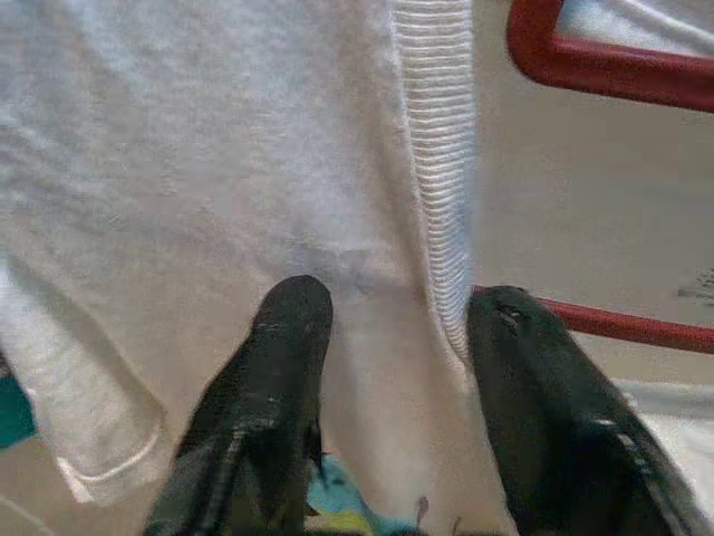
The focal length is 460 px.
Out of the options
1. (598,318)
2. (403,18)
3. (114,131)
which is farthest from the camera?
(598,318)

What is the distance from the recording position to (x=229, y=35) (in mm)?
76

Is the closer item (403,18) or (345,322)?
(403,18)

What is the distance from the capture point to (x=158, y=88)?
0.275ft

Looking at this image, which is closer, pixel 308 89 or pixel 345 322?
pixel 308 89

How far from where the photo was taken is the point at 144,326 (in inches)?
5.67

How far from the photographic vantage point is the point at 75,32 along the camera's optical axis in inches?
3.17

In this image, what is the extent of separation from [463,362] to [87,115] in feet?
0.313

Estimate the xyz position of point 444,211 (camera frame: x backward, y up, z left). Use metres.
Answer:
(-0.085, 0.011, -0.015)

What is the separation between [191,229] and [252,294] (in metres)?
0.022

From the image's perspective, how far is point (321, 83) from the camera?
81 millimetres

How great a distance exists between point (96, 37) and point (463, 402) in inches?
4.35

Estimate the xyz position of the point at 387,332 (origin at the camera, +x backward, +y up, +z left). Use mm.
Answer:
(-112, -15, -6)

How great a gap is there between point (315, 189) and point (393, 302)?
0.032 m

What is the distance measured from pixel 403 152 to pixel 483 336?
0.120 feet

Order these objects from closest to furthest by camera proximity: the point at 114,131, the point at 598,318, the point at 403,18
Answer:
the point at 403,18
the point at 114,131
the point at 598,318

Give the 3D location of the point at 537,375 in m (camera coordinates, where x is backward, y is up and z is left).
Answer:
(-0.068, -0.016, -0.026)

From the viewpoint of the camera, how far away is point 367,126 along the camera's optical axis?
82 millimetres

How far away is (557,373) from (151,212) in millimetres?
90

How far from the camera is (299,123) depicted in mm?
85

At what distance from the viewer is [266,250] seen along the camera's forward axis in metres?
0.103

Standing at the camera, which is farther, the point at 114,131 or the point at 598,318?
the point at 598,318

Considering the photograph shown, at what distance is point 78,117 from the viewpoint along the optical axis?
91 mm
